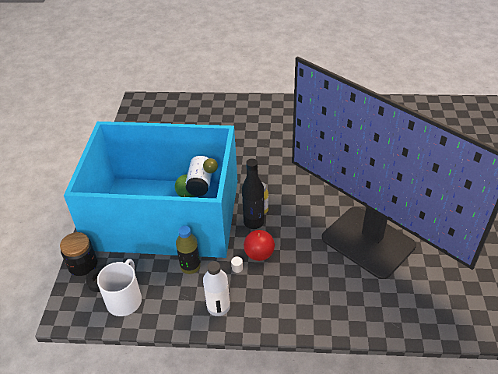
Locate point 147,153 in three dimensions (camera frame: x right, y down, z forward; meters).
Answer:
(-0.304, -0.101, 1.657)

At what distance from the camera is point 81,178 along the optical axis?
1.470m

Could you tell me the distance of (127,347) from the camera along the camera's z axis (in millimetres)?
2050

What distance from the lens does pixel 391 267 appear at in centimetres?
146.3

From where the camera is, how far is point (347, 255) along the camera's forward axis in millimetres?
1497

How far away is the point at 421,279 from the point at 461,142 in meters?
0.457

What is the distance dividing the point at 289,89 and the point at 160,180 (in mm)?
1624

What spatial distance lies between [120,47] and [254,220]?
2.388 meters

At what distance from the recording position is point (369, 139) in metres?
1.313

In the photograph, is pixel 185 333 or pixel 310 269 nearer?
pixel 185 333

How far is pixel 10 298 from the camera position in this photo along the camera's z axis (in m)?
2.218

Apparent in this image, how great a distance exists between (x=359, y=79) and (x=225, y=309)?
85.99 inches

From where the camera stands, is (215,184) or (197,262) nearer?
(197,262)

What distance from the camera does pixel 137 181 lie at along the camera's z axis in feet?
5.684

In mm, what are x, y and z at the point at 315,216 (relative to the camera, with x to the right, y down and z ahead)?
(194, 85, 1613)

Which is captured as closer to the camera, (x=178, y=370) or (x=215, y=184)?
(x=215, y=184)

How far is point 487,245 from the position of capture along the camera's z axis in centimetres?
152.0
